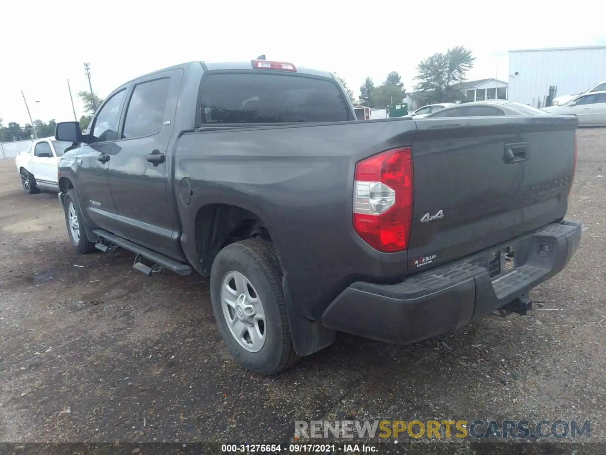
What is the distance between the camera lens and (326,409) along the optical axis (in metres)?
2.50

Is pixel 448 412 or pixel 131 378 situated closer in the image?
pixel 448 412

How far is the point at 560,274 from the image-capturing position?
409 cm

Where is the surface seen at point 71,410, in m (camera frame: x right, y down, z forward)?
(-1.40, 1.10, 2.65)

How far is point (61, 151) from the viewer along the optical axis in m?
10.4

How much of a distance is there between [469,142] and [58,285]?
456cm

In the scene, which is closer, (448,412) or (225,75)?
(448,412)

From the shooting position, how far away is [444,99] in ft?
203

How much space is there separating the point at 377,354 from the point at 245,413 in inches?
39.5

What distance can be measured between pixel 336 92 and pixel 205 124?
4.84 feet

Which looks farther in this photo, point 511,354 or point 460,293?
point 511,354

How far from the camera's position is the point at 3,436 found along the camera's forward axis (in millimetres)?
2463

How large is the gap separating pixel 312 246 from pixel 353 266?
0.81 feet

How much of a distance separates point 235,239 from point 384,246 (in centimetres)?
159

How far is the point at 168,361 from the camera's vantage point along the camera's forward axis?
3.12 meters

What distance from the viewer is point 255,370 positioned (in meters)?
2.82

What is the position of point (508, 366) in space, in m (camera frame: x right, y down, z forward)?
(1.30, 0.87, 2.77)

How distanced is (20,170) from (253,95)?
1164cm

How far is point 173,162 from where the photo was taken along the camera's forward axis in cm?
321

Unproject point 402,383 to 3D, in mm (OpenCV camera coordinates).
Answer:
(612, 952, 2693)

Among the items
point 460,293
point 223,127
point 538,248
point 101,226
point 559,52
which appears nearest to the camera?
point 460,293

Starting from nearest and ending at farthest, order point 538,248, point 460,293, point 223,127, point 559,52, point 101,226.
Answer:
point 460,293, point 538,248, point 223,127, point 101,226, point 559,52

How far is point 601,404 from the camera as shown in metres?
2.38
